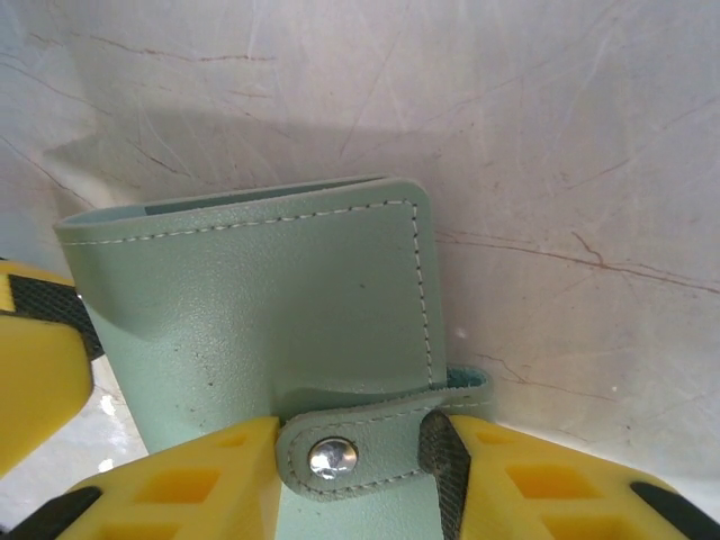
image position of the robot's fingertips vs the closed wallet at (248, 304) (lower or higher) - Lower
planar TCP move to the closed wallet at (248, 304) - Left by 2.2 cm / up by 3.0 cm
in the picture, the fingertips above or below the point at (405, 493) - Above
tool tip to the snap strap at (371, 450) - 0.5 cm
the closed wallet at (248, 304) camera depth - 8.4 cm
